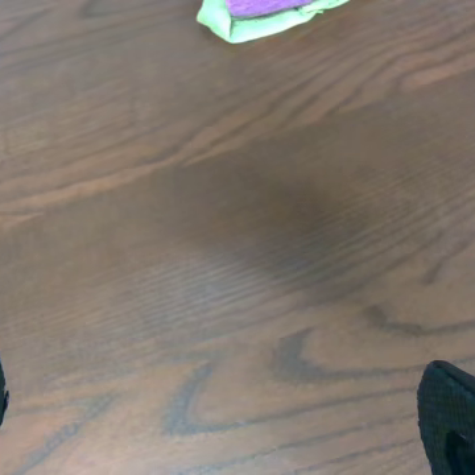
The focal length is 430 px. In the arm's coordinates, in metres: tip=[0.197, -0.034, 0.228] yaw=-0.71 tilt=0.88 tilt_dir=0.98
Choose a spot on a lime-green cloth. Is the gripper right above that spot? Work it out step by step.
Lime-green cloth: pixel (240, 31)
Going straight down, the gripper lands at: (255, 425)
Error right in the picture ≈ 0.002 m
Error up in the picture ≈ 0.388 m
Picture right, in the arm's axes = (cos(yaw), sin(yaw)) = (cos(-0.71), sin(-0.71)) = (0.758, -0.652)
Picture up, in the arm's axes = (-sin(yaw), cos(yaw)) = (0.652, 0.758)
Move = error right * picture right + error up * picture up = 0.002 * (0.758, -0.652) + 0.388 * (0.652, 0.758) = (0.254, 0.293) m
Goal = tip + move = (0.197, -0.034) + (0.254, 0.293) = (0.451, 0.259) m
Distance to move = sqrt(0.254^2 + 0.293^2) = 0.388 m
Lined up (within 0.02 m)? 0.388 >= 0.02, so no
